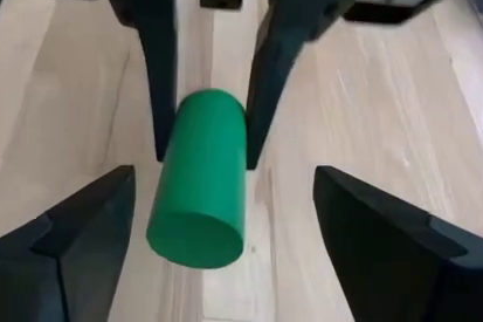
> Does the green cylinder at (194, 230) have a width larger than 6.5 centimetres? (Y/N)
N
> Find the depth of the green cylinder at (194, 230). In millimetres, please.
109
